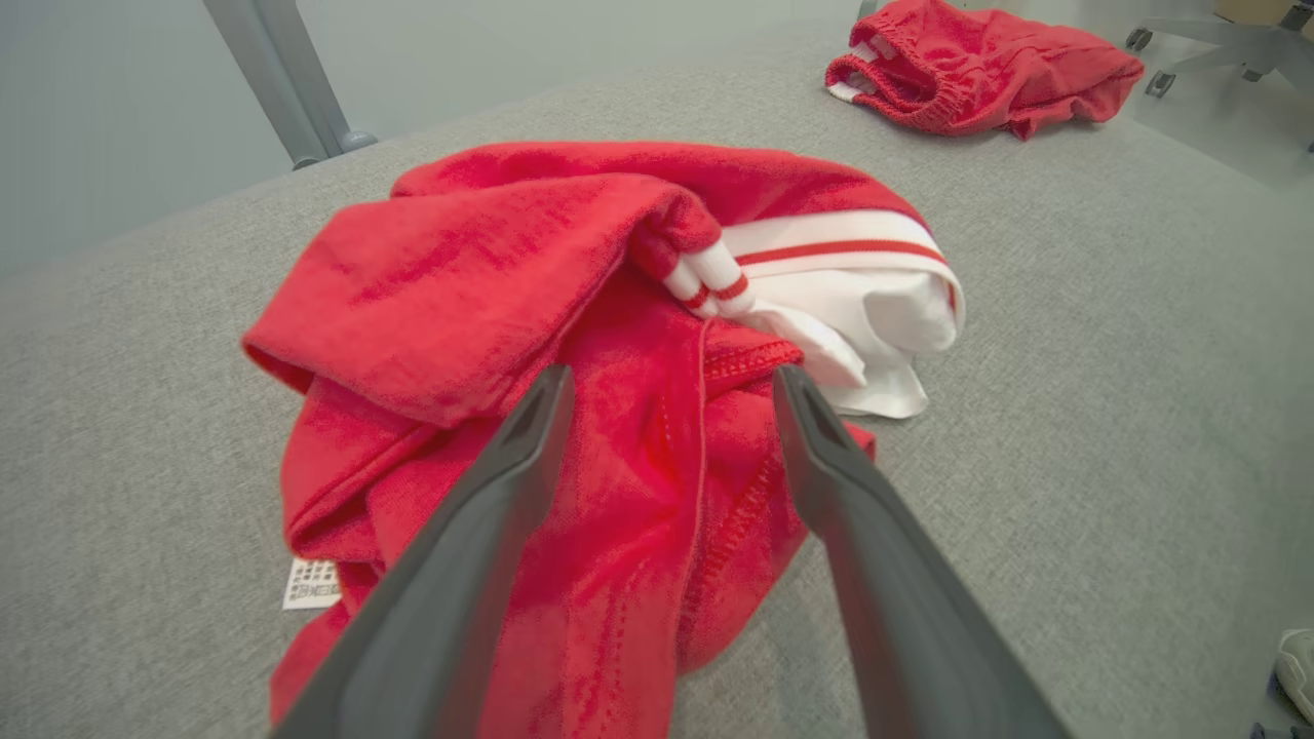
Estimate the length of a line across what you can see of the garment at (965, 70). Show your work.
Physical span ≈ 18.5 cm
Opposite edges: (850, 51), (1125, 98)
Apparent span = √((1125 - 850)² + (98 - 51)²) = 279 px
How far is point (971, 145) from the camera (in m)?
0.295
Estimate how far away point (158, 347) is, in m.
0.176
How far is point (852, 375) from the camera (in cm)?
14.3
